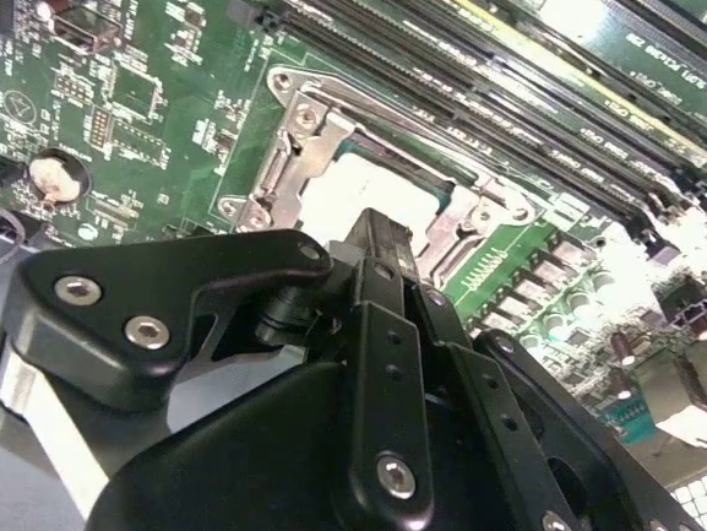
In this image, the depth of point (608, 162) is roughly 158 millimeters.
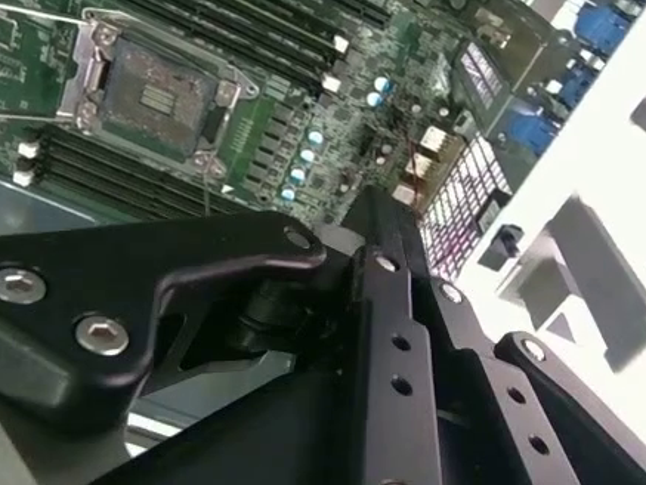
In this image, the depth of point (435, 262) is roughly 280 millimeters.
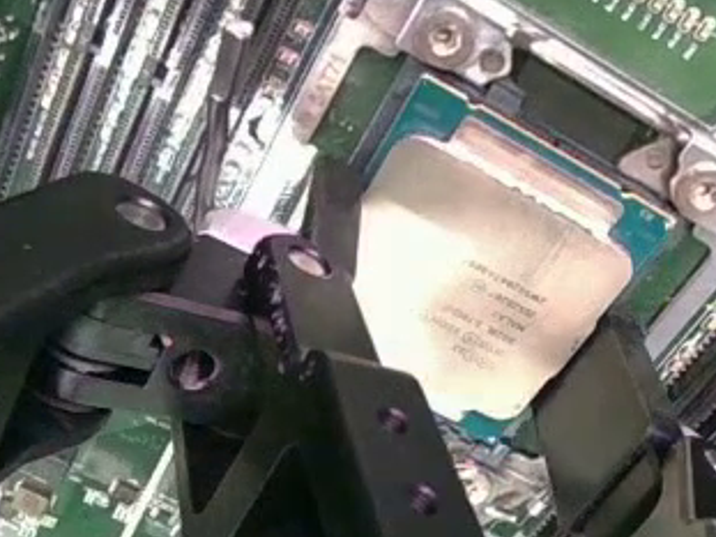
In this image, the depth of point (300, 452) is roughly 90 millimeters.
